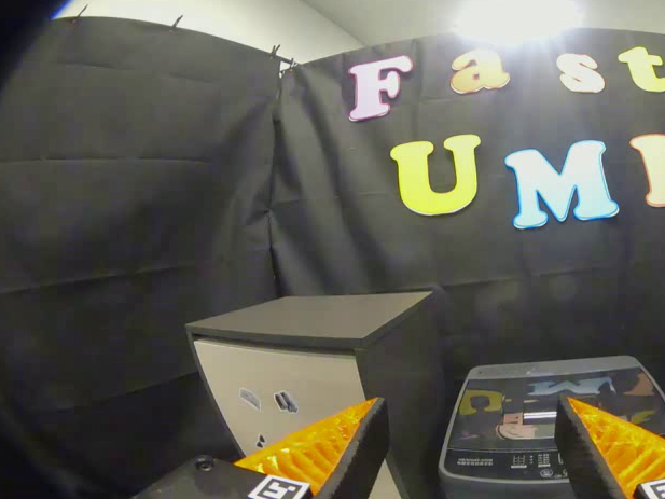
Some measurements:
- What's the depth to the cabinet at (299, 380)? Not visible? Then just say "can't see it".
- 45.0 centimetres
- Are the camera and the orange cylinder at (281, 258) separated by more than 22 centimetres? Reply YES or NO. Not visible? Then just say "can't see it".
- can't see it
